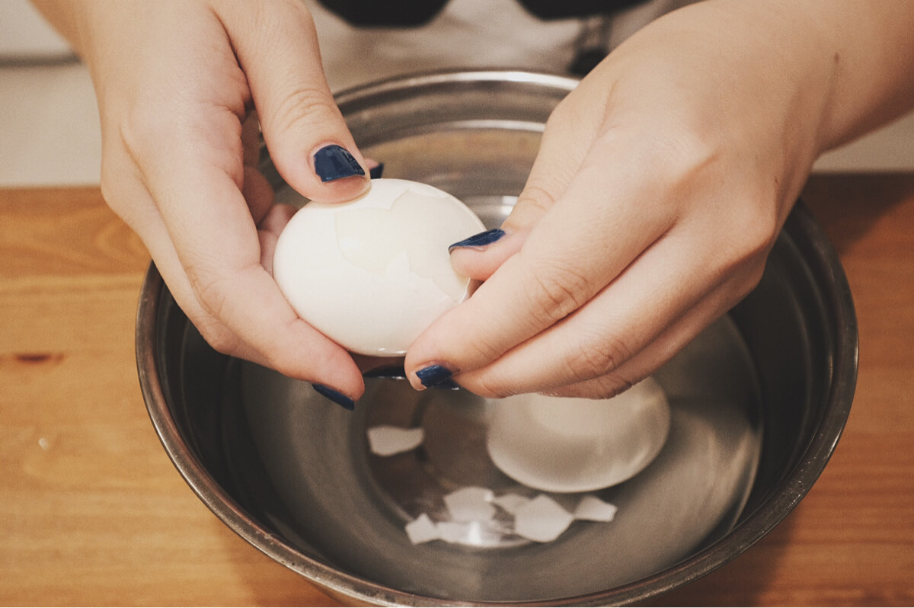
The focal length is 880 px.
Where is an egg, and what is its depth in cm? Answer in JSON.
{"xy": [375, 264], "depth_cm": 21.2}
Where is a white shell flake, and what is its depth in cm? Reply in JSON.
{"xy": [393, 440], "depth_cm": 27.2}
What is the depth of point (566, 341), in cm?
20.0
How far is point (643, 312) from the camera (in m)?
0.197
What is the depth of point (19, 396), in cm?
28.3
